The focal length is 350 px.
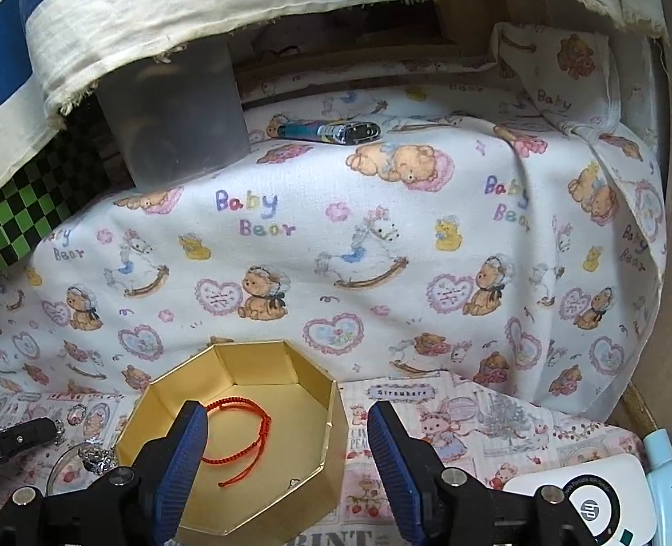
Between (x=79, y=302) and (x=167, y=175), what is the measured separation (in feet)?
0.368

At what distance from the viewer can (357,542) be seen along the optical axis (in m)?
0.126

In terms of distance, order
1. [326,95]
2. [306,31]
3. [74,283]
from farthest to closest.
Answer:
[306,31], [326,95], [74,283]

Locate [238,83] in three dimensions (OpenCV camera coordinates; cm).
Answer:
(-7.2, -15.6, 24.7)

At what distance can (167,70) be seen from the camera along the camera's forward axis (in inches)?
5.84

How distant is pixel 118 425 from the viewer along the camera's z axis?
0.208 m

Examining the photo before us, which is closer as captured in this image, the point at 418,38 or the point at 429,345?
the point at 429,345

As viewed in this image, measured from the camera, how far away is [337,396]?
16.7 cm

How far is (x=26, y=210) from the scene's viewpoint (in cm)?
16.0

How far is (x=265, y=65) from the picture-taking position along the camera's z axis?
26.7cm

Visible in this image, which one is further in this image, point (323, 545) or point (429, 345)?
point (429, 345)

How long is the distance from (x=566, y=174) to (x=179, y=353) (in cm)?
26.0

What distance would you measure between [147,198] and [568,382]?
0.332 m

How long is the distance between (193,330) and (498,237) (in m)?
0.192

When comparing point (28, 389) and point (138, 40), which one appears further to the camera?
point (28, 389)

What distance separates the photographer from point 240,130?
0.193 meters

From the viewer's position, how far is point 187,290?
19.5 cm

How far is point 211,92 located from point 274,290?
119mm

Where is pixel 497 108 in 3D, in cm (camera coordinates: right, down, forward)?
(12.5, -12.7, 22.7)

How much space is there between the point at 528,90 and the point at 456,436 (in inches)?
10.10

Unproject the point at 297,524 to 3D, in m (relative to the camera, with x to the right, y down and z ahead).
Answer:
(-0.014, 0.113, 0.129)

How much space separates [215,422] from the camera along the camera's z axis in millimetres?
202

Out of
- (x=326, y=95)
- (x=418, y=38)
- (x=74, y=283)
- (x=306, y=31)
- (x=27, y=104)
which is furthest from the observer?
(x=306, y=31)
